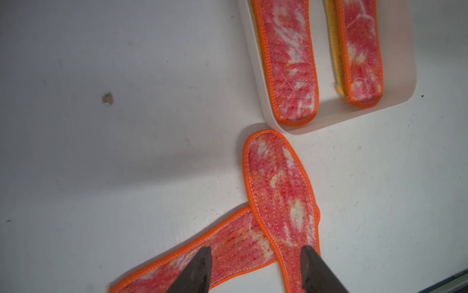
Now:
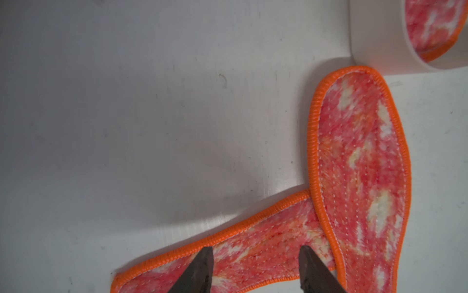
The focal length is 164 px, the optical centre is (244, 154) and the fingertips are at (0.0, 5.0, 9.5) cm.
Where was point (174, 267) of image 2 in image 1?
[156, 273]
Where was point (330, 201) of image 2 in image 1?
[263, 210]
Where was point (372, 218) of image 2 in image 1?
[293, 219]
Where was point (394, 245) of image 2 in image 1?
[312, 237]
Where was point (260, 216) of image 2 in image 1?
[218, 226]
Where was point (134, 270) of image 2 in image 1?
[126, 280]
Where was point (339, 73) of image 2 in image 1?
[256, 134]
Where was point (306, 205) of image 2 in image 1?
[249, 215]
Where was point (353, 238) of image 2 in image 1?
[283, 234]
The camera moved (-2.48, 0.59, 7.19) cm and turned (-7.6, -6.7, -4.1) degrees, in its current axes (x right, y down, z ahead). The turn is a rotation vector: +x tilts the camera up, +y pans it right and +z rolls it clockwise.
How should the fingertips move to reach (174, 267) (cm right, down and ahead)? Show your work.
Match in image 1: (156, 273)
Lens distortion: small, but non-square pixels can throw off triangulation
Depth ≈ 12.8 cm
Right of the camera ≈ -5.6 cm
Down from the camera ≈ 8.3 cm
From the fingertips = (right, down, depth) − fingertips = (-5.6, 8.3, 12.8) − (0.0, 5.0, 9.5) = (-5.6, 3.3, 3.3) cm
Would closing now pinch that exact spot? no
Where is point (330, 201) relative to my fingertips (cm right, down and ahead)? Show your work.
Match in image 1: (263, 210)
Lens distortion: small
With the camera's turn undone = (263, 210) rotated by (7.6, 6.7, 4.1) degrees = (278, 189)
Disparity in x = 278 − 330 = -52 px
Pixels from centre = 278 − 244 = 34 px
Depth = (focal length × move right − pixels from centre × move ahead) / disparity = (164 × (-2.48) − 34 × 7.19) / (-52) = (-406.72 − 244.46) / (-52) = -651.18 / (-52) = 12.5 cm
Right of the camera ≈ 6.5 cm
Down from the camera ≈ 3.3 cm
From the fingertips = (right, down, depth) − fingertips = (6.5, 3.3, 12.5) − (0.0, 5.0, 9.5) = (6.5, -1.7, 3.0) cm
Would closing now pinch that exact spot? no
